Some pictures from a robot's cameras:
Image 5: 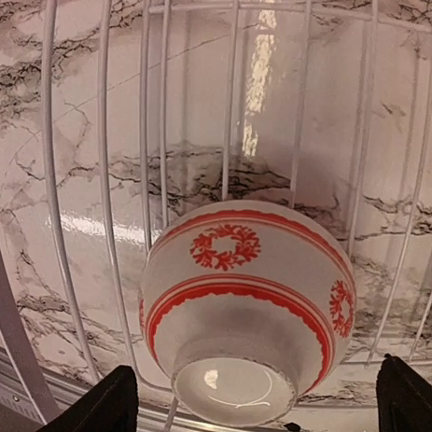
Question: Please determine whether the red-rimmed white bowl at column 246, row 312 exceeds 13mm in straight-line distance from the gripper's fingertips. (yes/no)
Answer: Yes

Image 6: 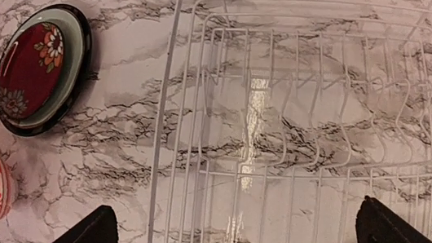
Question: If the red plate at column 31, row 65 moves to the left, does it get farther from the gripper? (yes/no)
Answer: Yes

